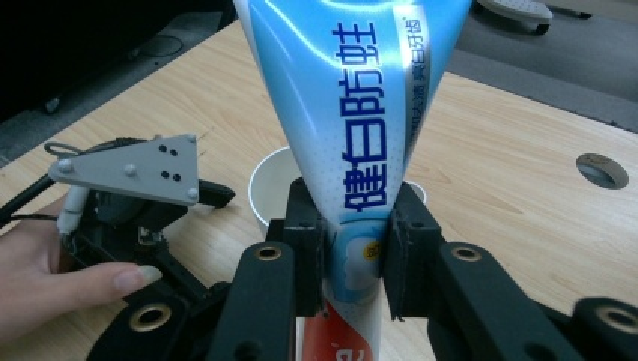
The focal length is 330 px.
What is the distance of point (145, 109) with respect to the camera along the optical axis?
1.351ft

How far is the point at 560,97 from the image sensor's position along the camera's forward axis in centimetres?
139.0

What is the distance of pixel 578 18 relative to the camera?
1788mm

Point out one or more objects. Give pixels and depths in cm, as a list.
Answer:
- toothpaste tube (354, 113): 7.3 cm

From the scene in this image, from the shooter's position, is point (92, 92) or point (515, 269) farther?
point (92, 92)

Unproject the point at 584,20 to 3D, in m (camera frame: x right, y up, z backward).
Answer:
(1.452, 0.873, -1.774)

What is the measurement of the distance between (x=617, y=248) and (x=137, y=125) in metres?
0.516

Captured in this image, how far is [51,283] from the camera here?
0.613ft

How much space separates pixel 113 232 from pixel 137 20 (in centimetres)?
152.4

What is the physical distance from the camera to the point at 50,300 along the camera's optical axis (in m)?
0.185

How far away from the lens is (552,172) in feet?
1.145

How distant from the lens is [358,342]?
0.312 ft

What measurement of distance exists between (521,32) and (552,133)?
1.689m

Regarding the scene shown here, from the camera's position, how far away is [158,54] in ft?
5.211

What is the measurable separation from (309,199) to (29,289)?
196 mm

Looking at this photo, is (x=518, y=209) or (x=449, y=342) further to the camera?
(x=518, y=209)

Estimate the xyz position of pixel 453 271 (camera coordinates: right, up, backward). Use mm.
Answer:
(27, -18, -65)

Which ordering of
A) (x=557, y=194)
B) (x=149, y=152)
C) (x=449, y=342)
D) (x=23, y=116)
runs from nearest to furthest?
(x=449, y=342), (x=149, y=152), (x=557, y=194), (x=23, y=116)
